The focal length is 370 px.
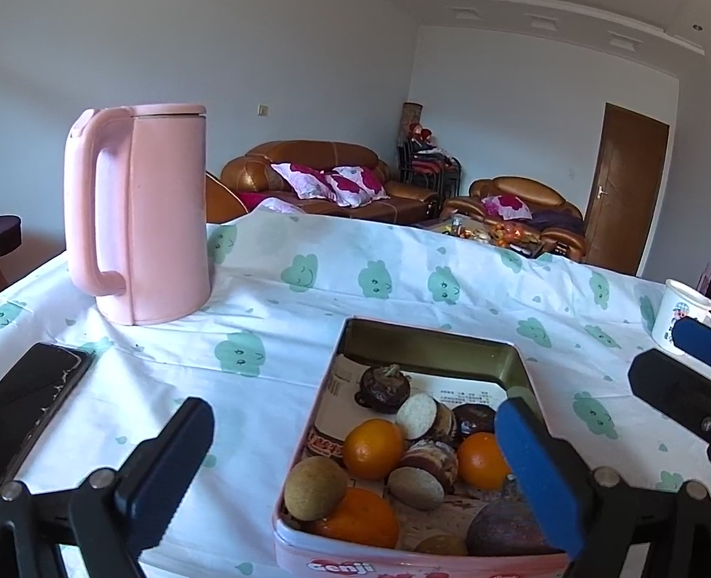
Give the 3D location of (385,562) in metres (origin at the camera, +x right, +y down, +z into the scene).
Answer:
(0.013, 0.112, 0.119)

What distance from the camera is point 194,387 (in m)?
0.251

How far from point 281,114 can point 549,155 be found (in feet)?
10.229

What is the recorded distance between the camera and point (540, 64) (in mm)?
3462

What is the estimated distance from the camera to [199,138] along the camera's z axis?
1.046 feet

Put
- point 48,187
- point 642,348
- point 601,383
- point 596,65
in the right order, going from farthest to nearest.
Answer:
point 596,65, point 48,187, point 642,348, point 601,383

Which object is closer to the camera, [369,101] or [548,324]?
[548,324]

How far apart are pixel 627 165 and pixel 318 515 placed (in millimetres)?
4787

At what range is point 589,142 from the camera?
3.446m

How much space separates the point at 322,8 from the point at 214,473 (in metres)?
3.813

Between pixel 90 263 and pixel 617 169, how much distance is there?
15.682ft

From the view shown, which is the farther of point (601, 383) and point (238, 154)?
point (238, 154)

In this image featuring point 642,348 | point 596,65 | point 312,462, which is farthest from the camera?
point 596,65

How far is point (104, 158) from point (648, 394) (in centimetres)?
39.4

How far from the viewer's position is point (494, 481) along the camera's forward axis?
0.611 feet

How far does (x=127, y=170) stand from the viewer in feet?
0.871

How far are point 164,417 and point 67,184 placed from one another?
0.195 m

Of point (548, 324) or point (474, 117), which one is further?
point (474, 117)

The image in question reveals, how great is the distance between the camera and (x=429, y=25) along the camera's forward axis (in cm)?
398.2

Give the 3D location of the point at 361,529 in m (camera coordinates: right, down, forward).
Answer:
(0.003, 0.106, 0.136)

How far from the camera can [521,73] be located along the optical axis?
3630mm

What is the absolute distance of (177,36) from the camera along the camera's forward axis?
1818 millimetres

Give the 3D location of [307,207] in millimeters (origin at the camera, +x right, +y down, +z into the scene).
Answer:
(-306, -519, 2265)
